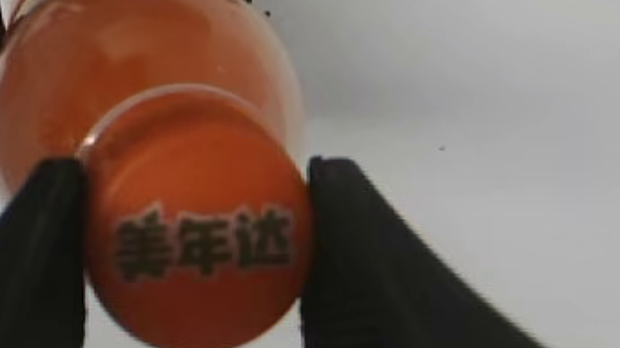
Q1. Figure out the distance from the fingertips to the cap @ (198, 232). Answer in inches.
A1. 0.5 in

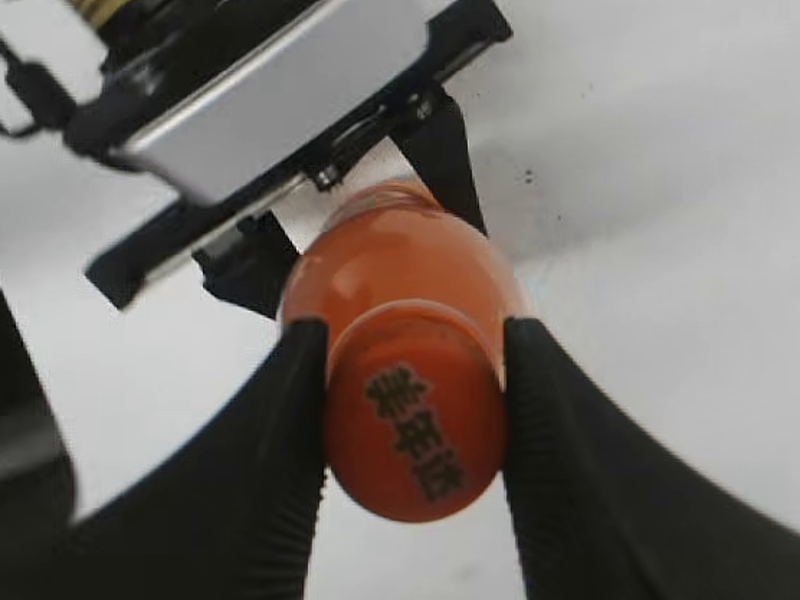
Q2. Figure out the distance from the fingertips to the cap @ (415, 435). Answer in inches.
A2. 0.6 in

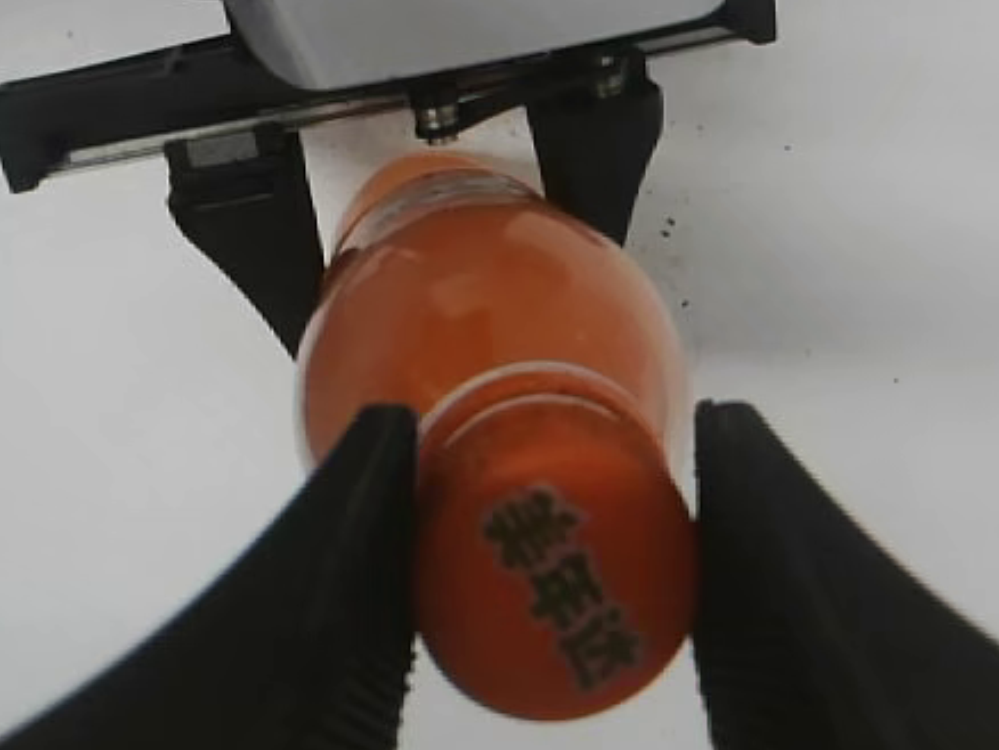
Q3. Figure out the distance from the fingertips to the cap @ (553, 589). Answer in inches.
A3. 0.5 in

